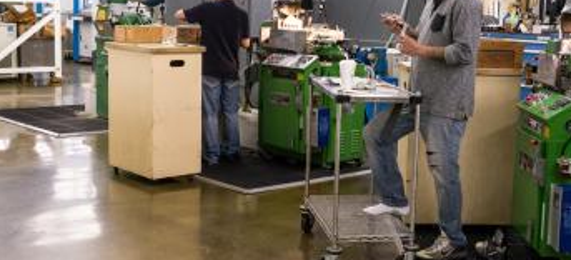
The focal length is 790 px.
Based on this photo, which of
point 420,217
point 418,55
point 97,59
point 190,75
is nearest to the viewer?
point 418,55

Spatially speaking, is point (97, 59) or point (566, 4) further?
point (97, 59)

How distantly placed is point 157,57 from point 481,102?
87.1 inches

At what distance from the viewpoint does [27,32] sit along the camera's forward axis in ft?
36.0

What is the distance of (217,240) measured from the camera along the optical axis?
170 inches

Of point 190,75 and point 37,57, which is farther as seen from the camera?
point 37,57

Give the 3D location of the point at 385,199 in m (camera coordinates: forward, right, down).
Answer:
(4.04, 0.51, 0.36)

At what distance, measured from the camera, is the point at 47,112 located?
869cm

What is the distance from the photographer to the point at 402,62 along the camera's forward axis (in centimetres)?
482

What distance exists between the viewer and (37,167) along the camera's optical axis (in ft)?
20.0

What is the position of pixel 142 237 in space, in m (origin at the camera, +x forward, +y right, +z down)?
(4.36, -0.75, 0.57)

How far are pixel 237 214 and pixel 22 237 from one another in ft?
3.86

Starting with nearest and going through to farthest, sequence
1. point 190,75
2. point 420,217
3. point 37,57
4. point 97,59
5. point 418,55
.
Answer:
point 418,55 → point 420,217 → point 190,75 → point 97,59 → point 37,57

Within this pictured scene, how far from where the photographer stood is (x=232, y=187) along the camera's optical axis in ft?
17.8

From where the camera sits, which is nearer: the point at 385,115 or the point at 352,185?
the point at 385,115

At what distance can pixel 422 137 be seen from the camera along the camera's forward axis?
404cm

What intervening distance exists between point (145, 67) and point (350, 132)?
1.56m

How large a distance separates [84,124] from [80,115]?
0.54 metres

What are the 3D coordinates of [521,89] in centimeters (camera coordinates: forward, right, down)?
(422, 130, -22)

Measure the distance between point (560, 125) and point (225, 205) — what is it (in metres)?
2.33

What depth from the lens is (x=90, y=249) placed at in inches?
164

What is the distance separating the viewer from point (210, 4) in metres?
5.92

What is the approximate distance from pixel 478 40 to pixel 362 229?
106cm
